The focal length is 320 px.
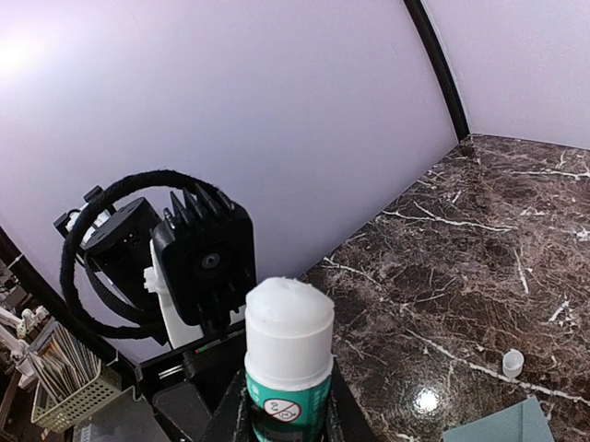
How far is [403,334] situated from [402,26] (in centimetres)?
67.3

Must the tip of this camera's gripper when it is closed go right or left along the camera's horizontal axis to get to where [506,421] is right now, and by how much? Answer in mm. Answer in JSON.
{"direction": "right", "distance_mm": 225}

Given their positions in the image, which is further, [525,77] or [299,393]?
[525,77]

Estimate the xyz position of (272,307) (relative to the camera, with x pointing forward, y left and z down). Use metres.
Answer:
(0.066, 0.003, 0.018)

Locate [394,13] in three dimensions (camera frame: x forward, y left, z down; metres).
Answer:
(0.605, -0.254, -0.492)

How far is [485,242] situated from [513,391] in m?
0.25

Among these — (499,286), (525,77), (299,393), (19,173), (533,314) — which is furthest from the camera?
(525,77)

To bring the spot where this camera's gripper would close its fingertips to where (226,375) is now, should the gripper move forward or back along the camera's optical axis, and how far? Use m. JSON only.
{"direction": "forward", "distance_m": 0.042}

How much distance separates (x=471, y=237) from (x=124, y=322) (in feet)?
2.15

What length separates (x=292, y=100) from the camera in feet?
1.87

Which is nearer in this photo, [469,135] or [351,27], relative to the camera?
[351,27]

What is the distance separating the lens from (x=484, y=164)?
0.58 m

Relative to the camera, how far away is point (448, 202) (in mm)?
559

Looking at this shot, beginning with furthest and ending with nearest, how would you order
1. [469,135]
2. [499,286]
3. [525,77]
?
[469,135] → [525,77] → [499,286]

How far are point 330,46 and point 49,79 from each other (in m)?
0.53

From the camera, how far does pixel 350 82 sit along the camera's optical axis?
607 millimetres

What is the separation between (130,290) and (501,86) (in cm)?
79.0

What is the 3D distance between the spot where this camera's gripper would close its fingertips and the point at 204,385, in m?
0.06

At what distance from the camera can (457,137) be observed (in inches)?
30.38

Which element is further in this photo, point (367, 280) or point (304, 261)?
point (304, 261)

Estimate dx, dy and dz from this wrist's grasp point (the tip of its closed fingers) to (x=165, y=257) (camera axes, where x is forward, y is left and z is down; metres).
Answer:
(0.007, 0.041, -0.040)

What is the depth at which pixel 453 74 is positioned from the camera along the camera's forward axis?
0.67m

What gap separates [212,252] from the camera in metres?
0.11

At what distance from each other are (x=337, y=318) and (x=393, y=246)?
0.557ft

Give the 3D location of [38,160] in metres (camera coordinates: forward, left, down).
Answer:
(0.418, 0.424, -0.105)

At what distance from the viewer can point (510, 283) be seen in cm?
35.3

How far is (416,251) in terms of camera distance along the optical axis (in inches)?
19.89
